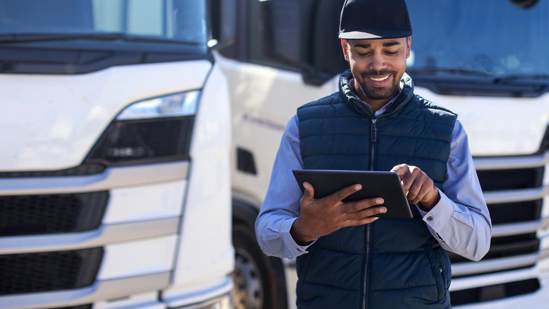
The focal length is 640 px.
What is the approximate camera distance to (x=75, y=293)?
305 cm

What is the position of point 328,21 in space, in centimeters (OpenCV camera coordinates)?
(33, -82, 394)

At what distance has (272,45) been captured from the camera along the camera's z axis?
172 inches

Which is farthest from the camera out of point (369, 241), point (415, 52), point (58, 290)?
point (415, 52)

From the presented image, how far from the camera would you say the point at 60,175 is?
299 centimetres

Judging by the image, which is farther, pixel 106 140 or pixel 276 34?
pixel 276 34

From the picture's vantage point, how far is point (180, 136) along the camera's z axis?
3.23 metres

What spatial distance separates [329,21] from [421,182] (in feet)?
7.43

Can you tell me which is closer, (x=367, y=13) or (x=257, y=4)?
(x=367, y=13)

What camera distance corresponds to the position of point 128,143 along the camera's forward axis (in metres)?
3.11

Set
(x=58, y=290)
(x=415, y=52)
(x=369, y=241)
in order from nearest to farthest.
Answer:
(x=369, y=241) < (x=58, y=290) < (x=415, y=52)

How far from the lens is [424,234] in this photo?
2.08 metres

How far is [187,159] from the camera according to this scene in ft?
10.7

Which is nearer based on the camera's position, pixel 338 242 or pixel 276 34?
pixel 338 242

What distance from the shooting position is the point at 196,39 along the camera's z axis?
361cm

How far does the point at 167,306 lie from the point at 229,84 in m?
1.93

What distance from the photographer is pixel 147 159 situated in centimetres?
315

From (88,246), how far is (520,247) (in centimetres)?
300

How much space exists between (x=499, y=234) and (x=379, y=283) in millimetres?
2584

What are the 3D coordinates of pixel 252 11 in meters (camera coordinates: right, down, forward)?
(-0.16, -1.02, 4.55)

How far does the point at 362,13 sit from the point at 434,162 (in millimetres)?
533

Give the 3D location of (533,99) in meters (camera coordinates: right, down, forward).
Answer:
(1.73, -0.37, 4.27)

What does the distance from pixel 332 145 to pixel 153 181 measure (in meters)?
1.31
